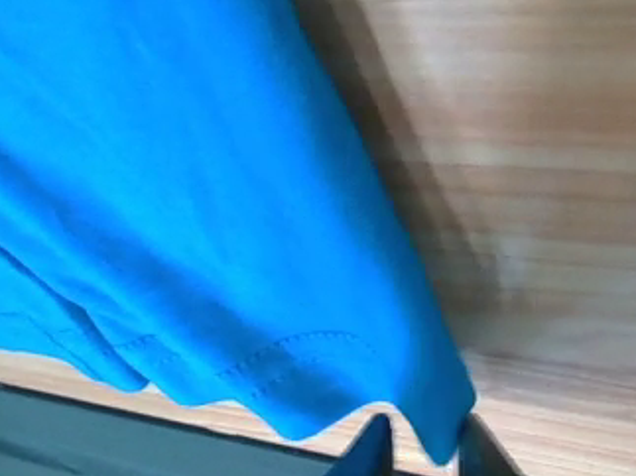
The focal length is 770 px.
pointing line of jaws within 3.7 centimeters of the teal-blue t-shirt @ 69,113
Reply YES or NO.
NO
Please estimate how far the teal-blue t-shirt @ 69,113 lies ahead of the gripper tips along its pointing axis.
about 1.3 centimeters
